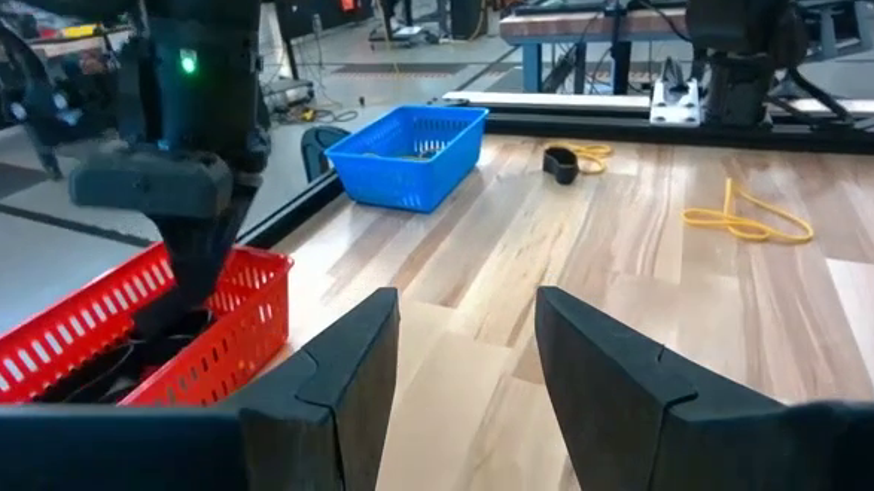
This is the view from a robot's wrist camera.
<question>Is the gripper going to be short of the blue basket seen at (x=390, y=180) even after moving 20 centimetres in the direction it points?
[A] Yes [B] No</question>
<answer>A</answer>
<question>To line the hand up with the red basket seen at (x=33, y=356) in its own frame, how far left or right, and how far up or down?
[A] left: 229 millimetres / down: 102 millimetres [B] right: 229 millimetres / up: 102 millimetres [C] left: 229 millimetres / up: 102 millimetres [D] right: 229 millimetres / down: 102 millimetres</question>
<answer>A</answer>
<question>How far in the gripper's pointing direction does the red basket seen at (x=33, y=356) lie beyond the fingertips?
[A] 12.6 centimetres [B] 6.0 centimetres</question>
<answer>A</answer>
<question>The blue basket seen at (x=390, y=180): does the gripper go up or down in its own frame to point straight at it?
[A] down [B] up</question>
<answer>A</answer>
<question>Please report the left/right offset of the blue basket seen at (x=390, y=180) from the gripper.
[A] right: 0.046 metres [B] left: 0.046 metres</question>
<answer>B</answer>
